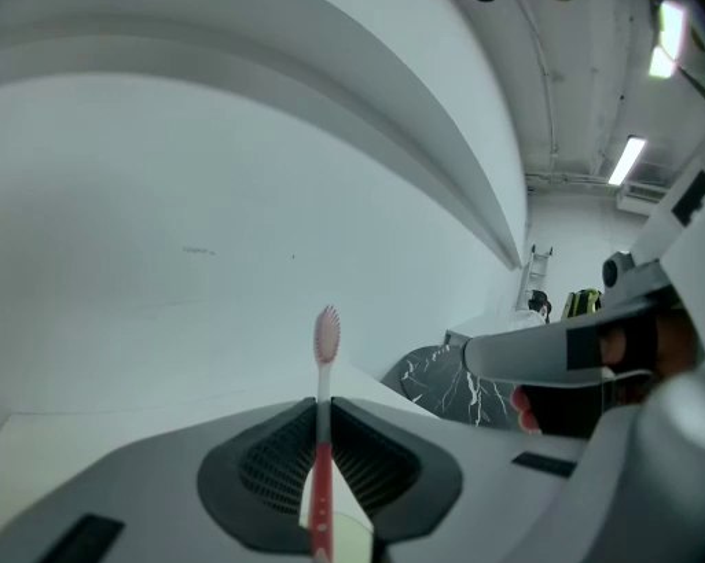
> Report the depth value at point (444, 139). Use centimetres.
It's roughly 58.0 cm from the lens.
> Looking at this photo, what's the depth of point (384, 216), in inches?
Somewhere near 22.4 in.
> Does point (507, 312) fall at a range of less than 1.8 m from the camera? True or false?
False.
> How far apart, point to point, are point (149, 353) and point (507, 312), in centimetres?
It's about 428.2 cm.
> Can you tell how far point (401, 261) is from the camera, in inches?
Close to 26.2 in.
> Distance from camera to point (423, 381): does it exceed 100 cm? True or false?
False.
